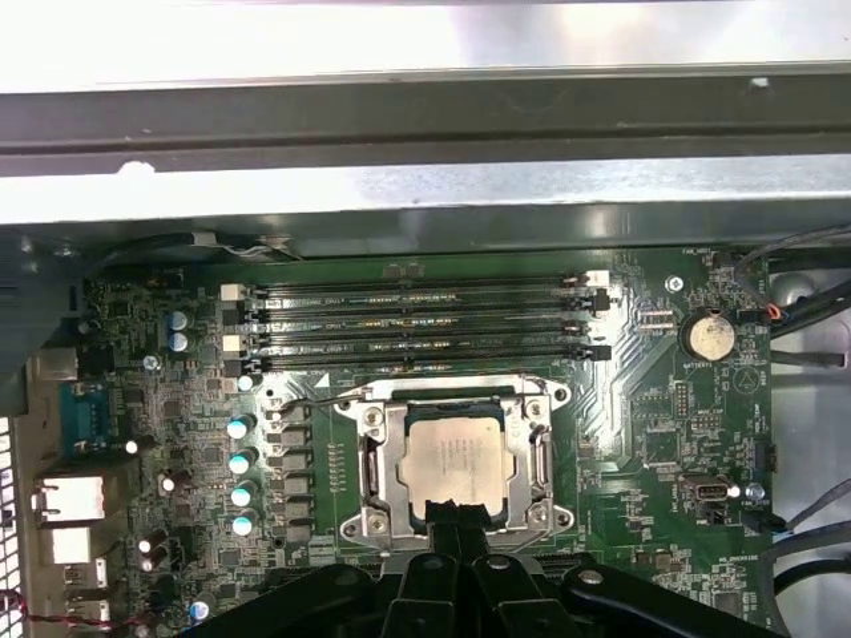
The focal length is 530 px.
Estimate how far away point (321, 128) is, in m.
0.078
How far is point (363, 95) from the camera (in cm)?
7.8
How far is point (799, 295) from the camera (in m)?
0.248
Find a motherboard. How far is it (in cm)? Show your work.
Pixel: (279, 412)
Opposite edges: (62, 447), (769, 435)
Apparent span = √((769 − 62)² + (447 − 435)²) = 707 px
Real span ≈ 30.9 cm
Depth = focal length × real span ÷ apparent span = 530 × 30.9 ÷ 707 = 23.2 cm
